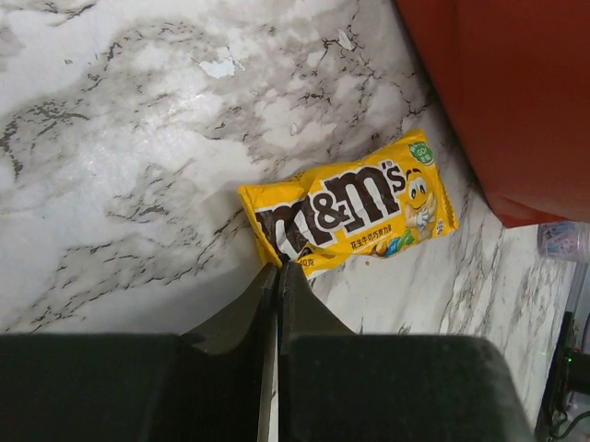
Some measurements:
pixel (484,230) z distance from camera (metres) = 0.344
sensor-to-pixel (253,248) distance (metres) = 0.155
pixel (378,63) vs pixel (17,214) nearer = pixel (17,214)
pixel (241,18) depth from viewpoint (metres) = 0.149
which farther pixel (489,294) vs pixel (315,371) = pixel (489,294)
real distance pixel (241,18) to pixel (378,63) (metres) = 0.100
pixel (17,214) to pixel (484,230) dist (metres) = 0.354
